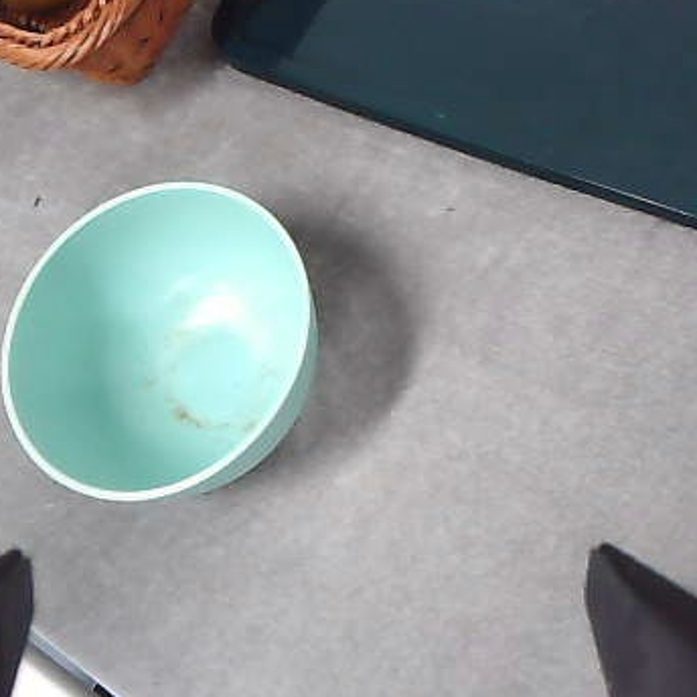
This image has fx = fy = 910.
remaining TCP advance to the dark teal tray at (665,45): 26.9 cm
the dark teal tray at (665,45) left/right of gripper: right
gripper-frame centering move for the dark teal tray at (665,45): right: 13.7 cm, up: 5.7 cm
